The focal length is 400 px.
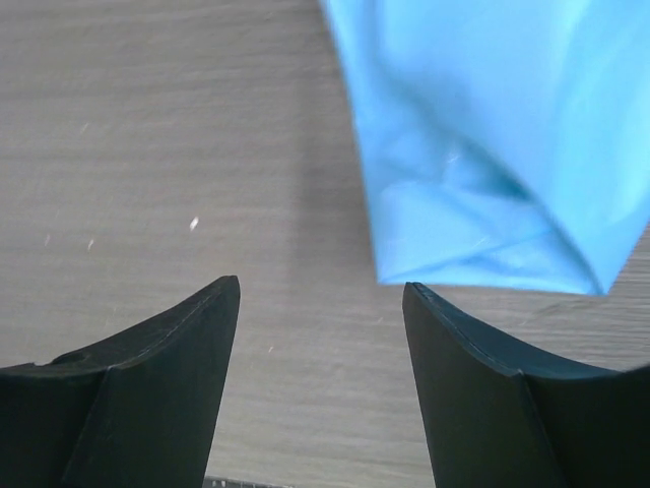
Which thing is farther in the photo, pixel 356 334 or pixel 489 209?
pixel 356 334

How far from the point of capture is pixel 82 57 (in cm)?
24.9

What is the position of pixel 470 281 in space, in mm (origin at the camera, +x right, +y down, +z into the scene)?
(82, 21, 225)

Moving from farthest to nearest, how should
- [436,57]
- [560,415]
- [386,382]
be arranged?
[386,382], [436,57], [560,415]

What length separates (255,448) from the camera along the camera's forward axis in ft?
0.920

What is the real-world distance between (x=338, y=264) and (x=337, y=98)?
99 mm

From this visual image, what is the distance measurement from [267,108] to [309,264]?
9.8 centimetres

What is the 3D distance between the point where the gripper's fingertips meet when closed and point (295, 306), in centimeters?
11.0

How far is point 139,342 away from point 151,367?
0.42 inches

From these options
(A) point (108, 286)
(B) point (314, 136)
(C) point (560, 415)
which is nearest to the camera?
(C) point (560, 415)

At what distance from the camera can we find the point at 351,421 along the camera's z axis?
0.867 ft

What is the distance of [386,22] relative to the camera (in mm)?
171

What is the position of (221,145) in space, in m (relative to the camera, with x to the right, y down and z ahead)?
(-0.065, -0.060, 0.245)

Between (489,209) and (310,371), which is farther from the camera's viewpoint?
(310,371)

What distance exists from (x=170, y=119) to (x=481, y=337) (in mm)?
228

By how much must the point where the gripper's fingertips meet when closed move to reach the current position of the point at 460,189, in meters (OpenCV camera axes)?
(0.067, -0.044, 0.042)

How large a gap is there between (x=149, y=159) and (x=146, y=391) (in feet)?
0.695

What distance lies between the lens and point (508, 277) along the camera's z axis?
22.1cm

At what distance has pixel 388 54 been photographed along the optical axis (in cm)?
17.6

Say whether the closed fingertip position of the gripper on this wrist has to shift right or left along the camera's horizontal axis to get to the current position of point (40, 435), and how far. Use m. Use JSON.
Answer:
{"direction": "left", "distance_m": 0.035}

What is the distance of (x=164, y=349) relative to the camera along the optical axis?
3.28 inches

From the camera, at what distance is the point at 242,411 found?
0.907 ft

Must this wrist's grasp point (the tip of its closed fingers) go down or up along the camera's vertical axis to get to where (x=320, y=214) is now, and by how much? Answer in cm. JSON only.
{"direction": "up", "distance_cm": 3.6}

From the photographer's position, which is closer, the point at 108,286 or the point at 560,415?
the point at 560,415

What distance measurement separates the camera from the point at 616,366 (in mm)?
231

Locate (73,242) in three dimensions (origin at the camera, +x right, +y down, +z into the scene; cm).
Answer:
(-17.6, -0.1, 27.4)

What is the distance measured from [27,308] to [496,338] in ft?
1.078
